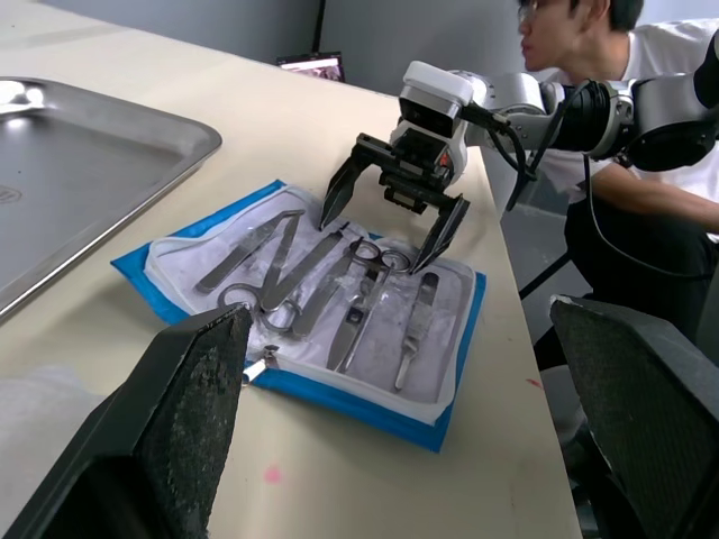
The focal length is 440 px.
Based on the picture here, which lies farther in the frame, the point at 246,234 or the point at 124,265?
the point at 246,234

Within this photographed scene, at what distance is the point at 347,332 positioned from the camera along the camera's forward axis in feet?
0.811

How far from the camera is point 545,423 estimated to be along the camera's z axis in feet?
0.747

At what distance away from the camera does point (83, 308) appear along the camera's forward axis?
223mm

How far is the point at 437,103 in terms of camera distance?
0.955 feet

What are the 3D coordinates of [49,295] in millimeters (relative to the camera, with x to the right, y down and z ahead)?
(-160, 14, 225)

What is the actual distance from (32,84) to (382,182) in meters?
0.303

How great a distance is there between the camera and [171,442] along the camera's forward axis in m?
0.062

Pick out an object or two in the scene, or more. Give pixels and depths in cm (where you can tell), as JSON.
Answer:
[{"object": "scissor rings", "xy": [373, 254]}, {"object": "seated person", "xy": [657, 200], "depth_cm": 83.7}]

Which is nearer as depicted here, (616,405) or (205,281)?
(616,405)

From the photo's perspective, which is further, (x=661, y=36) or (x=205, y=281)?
(x=661, y=36)

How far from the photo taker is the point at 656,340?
7.0cm

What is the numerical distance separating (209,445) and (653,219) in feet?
3.218

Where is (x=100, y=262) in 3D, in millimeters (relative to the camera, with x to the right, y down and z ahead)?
(-149, -3, 251)

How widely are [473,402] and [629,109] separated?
0.302 metres

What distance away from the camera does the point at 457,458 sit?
0.201 m

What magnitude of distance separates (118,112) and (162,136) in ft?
0.137

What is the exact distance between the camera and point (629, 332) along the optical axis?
0.242ft
